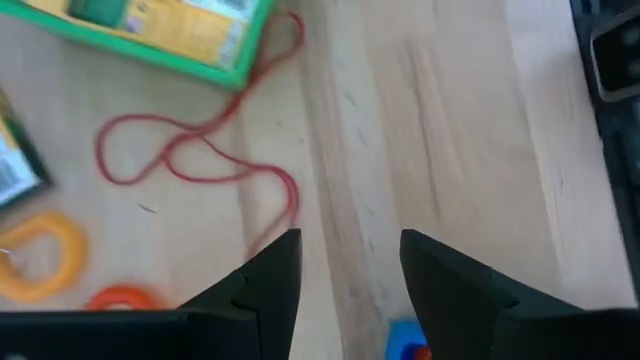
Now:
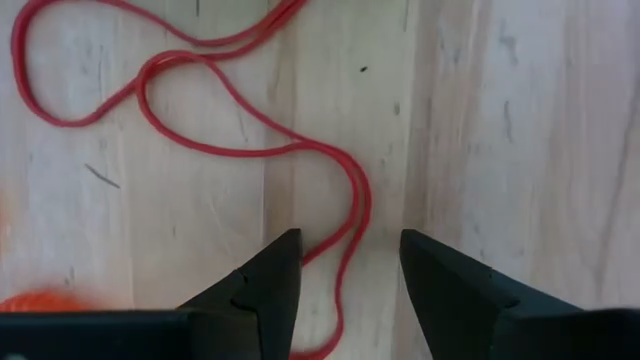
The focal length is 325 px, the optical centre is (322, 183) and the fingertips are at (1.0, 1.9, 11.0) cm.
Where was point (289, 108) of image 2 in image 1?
[244, 151]
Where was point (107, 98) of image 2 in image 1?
[147, 165]
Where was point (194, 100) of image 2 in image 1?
[194, 157]
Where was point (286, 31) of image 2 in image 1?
[236, 114]
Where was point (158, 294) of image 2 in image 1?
[186, 282]
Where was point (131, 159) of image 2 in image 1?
[162, 195]
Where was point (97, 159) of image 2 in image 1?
[143, 199]
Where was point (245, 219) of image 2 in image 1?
[230, 219]
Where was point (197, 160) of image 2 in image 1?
[199, 189]
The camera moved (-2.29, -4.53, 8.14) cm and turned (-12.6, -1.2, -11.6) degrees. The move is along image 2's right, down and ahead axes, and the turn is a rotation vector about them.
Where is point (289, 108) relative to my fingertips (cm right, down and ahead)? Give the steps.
Match in image 1: (244, 151)
Lens distortion: small
Corrected for the turn = (244, 151) rotated by (12.6, 1.2, 11.6) degrees = (263, 61)
Shift in y = 61 − 108 = -47 px
Pixels from centre = 61 − 183 = -122 px
Depth = (focal length × move down − pixels from centre × move ahead) ÷ shift = (325 × (-4.53) − (-122) × 8.14) ÷ (-47) = (-1472.25 − (-993.08)) ÷ (-47) = -479.17 ÷ (-47) = 10.2 cm
Right of the camera = (x − centre x) × depth ÷ focal length = (289 − 322) × 10.2 ÷ 325 = -1.0 cm
Down from the camera = (y − centre y) × depth ÷ focal length = (108 − 183) × 10.2 ÷ 325 = -2.4 cm
From the fingertips = (right, down, depth) − fingertips = (-1.0, -2.4, 10.2) − (1.0, 1.9, 11.0) = (-2.0, -4.3, -0.8) cm
Between the fingers? no
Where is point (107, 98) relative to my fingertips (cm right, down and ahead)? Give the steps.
Match in image 1: (147, 165)
Lens distortion: small
Corrected for the turn = (147, 165) rotated by (12.6, 1.2, 11.6) degrees = (162, 56)
Shift in x = 162 − 107 = 55 px
Pixels from centre = 162 − 322 = -160 px
Depth = (focal length × move right − pixels from centre × move ahead) ÷ shift = (325 × (-2.29) − (-160) × 8.14) ÷ 55 = (-744.25 − (-1302.4)) ÷ 55 = 558.15 ÷ 55 = 10.1 cm
Right of the camera = (x − centre x) × depth ÷ focal length = (107 − 322) × 10.1 ÷ 325 = -6.7 cm
Down from the camera = (y − centre y) × depth ÷ focal length = (98 − 183) × 10.1 ÷ 325 = -2.6 cm
From the fingertips = (right, down, depth) − fingertips = (-6.7, -2.6, 10.1) − (1.0, 1.9, 11.0) = (-7.7, -4.5, -0.9) cm
Between the fingers? no
